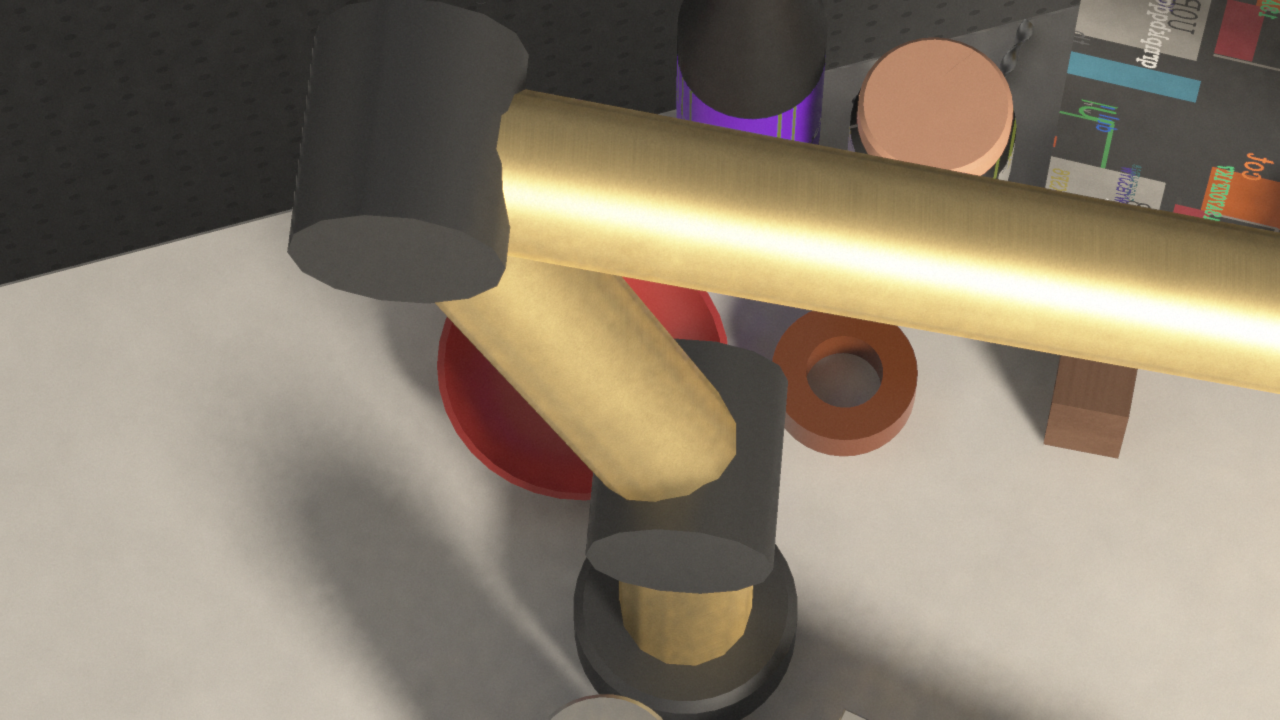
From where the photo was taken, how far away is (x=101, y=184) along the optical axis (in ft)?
8.27

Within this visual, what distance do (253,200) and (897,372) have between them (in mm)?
787

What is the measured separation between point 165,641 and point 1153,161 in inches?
17.61

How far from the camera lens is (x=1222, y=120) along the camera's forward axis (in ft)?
5.86

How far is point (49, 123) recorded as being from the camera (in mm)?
2435

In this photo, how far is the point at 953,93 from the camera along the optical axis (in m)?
1.79

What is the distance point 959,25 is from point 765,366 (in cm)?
99.6

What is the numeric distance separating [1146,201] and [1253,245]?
364 mm

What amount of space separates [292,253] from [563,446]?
1.533 feet

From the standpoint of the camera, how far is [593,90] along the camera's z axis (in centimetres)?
258.8

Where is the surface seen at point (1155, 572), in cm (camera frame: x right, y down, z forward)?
(21.2, 8.7, 187.3)

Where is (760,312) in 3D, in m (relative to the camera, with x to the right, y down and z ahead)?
(0.051, -0.020, 1.917)

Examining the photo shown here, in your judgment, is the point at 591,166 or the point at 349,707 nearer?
the point at 591,166

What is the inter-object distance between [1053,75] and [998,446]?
6.82 inches

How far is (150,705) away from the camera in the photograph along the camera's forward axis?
72.96 inches

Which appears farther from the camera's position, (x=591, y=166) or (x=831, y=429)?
(x=831, y=429)

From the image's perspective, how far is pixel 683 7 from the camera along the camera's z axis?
1812 millimetres

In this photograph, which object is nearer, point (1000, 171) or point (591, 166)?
point (591, 166)

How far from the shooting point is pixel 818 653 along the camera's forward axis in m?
1.86

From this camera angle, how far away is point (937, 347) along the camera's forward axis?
1.91 m

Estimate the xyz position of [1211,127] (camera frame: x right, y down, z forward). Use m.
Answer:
(0.225, -0.092, 1.793)
